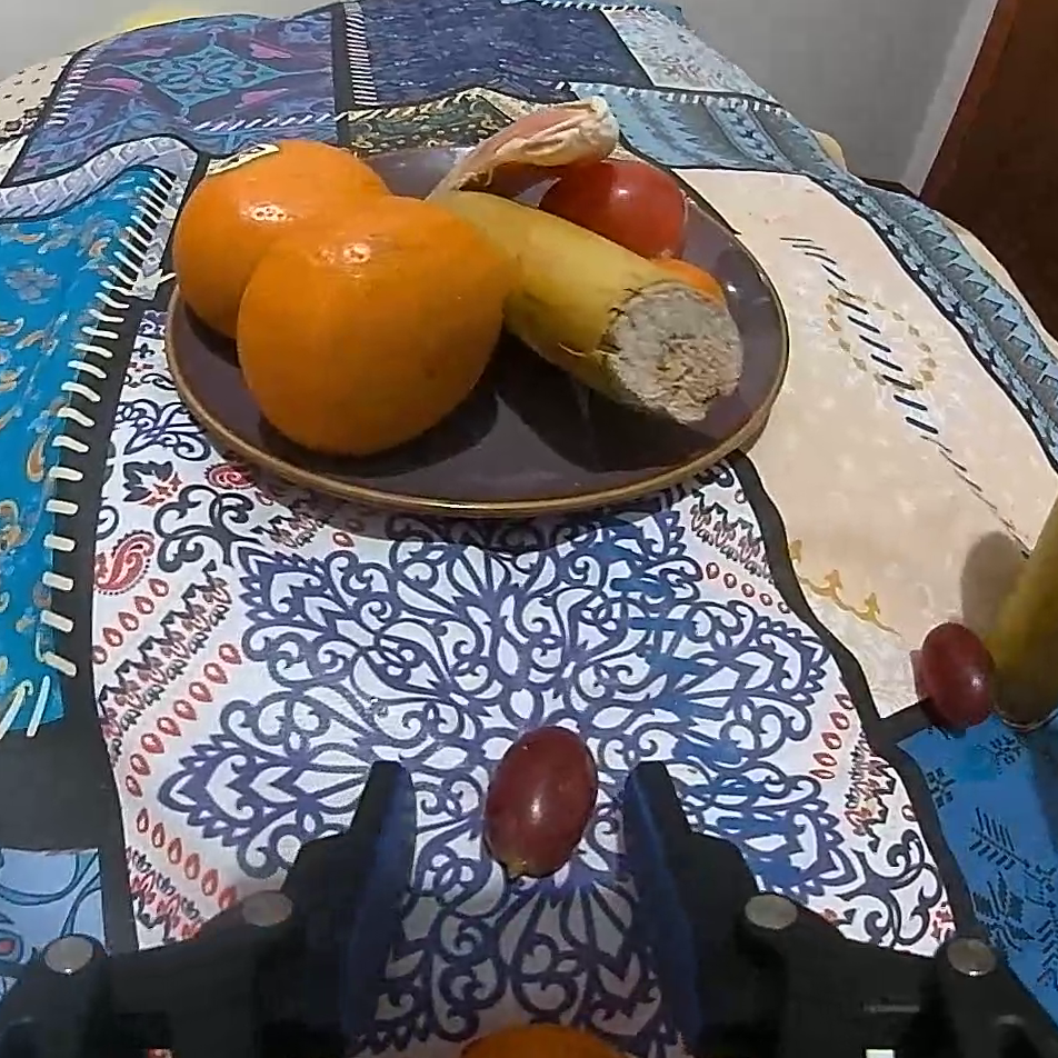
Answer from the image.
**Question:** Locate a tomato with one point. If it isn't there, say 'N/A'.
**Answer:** <621, 203>

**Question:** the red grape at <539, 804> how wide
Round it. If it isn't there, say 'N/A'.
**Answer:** 2 cm

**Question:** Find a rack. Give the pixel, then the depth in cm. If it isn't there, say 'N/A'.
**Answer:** N/A

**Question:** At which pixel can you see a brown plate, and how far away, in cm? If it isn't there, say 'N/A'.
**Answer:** <521, 492>, 15 cm

